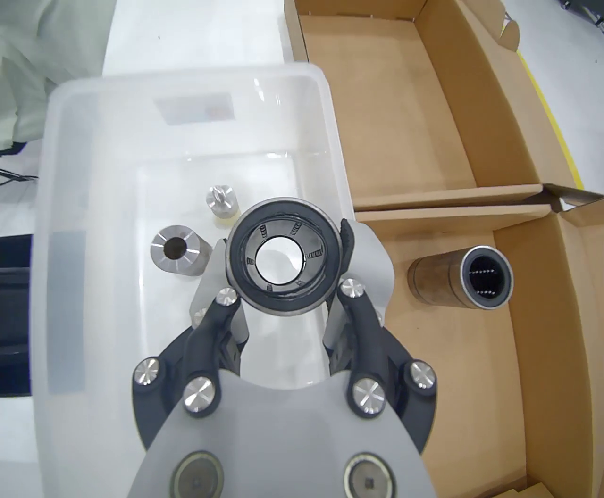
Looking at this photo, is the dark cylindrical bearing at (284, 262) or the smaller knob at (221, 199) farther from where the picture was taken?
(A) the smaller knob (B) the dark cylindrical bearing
B

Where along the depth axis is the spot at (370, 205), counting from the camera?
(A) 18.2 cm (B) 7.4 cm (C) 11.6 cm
A

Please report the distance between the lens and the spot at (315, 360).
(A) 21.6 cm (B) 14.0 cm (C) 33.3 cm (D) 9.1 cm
A

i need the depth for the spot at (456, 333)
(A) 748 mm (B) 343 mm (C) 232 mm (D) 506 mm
C

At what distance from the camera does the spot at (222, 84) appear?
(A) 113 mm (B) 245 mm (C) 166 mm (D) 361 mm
C

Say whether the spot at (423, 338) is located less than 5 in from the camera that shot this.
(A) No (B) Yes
A

